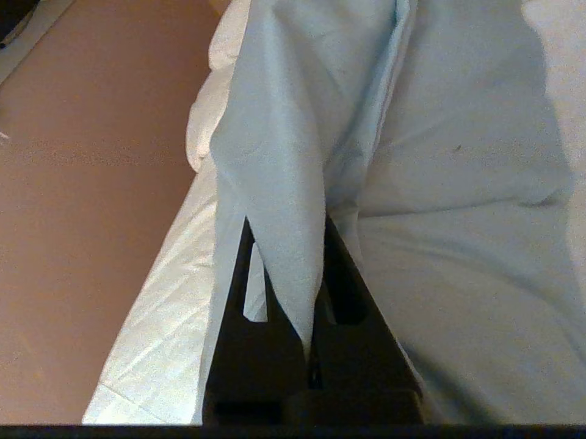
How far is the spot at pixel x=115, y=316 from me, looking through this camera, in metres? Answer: Approximately 1.64 m.
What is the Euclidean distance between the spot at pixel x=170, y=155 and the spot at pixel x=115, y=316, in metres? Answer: Approximately 0.81 m.
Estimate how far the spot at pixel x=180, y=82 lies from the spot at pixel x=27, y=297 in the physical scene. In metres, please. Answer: Approximately 1.25 m.
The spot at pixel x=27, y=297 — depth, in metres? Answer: Approximately 1.38 m.
